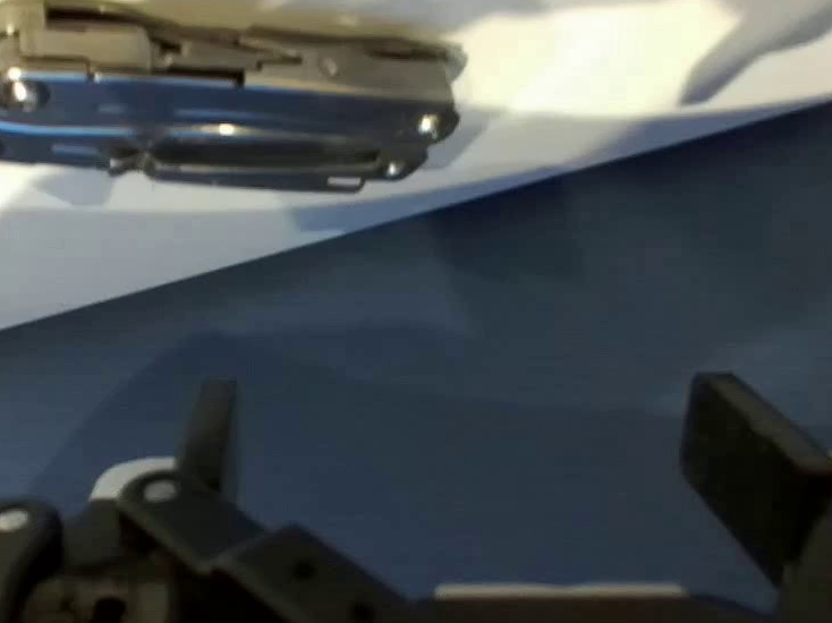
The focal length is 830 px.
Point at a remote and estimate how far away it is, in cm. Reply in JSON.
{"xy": [211, 111], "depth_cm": 15.6}
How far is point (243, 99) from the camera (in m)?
0.154
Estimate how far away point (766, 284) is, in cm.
21.5
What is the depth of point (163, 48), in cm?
15.0
